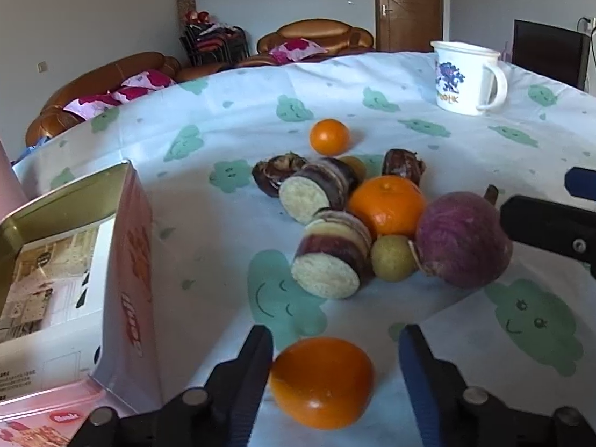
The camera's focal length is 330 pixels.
Query: Which of the white mug or the dark wrinkled fruit at <274, 170> would a right-to-left scan of the image pass over first? Return JSON.
Result: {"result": "the white mug"}
Query: Which way, left or right in the image, would the larger orange at <322, 379> be shoved if the white mug were pushed straight into it? Return JSON.
Result: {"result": "left"}
Query: In image pixel coordinates, with x growing rightward, does the greenish-brown round fruit at <393, 262> have a larger x value than the dark wrinkled fruit at <274, 170>? Return JSON.
Result: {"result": "yes"}
